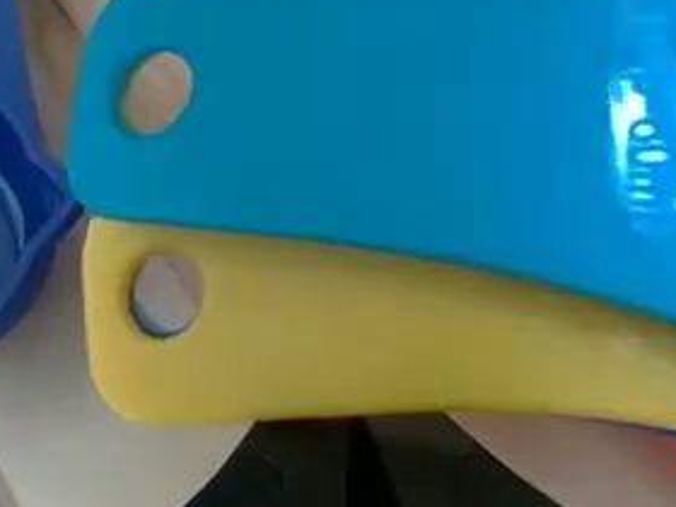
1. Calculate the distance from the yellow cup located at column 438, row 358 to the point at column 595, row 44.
~0.032 m
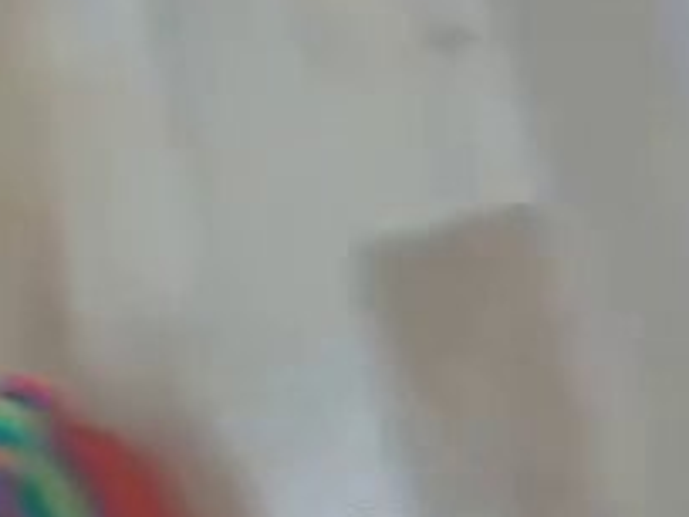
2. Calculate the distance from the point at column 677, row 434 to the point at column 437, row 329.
~0.060 m
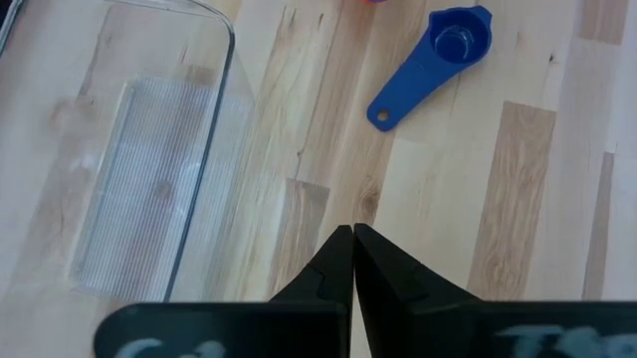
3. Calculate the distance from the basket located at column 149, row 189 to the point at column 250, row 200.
~0.095 m
